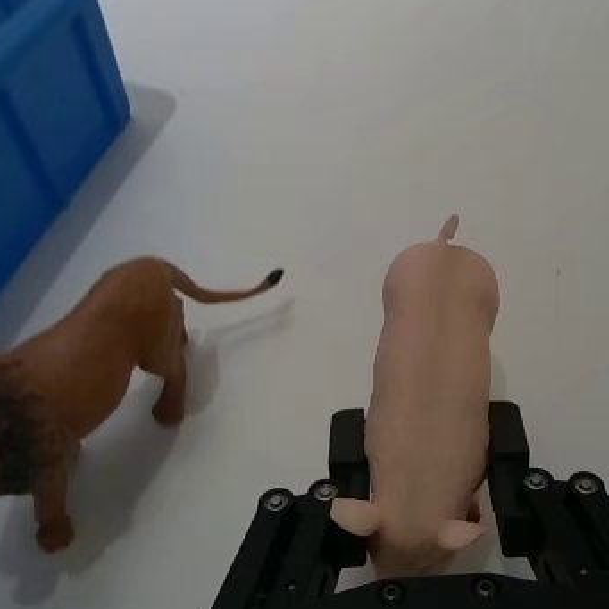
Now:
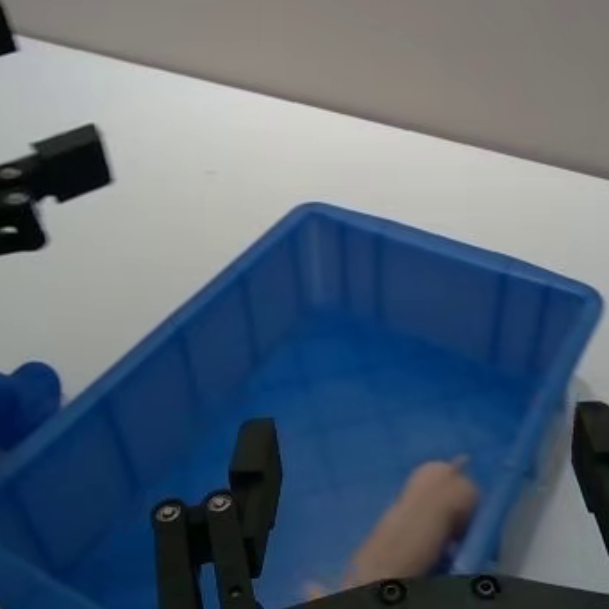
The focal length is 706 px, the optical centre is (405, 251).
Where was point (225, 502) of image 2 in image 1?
on the gripper
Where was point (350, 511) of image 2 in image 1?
out of view
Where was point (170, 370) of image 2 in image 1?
out of view
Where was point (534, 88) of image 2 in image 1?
out of view
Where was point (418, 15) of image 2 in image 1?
out of view
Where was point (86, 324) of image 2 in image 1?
out of view
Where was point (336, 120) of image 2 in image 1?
out of view
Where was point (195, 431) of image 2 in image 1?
out of view
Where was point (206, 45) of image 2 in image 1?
out of view
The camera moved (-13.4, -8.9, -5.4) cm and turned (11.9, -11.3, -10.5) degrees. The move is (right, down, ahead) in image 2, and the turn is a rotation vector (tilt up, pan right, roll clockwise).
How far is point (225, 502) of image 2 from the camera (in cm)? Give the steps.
Same point in image 1: it moves with the camera, so can't triangulate
Depth by eye ~ 14.7 cm
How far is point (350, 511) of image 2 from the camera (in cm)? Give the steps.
Same point in image 1: out of view, so can't triangulate
Depth by eye ~ 32.4 cm
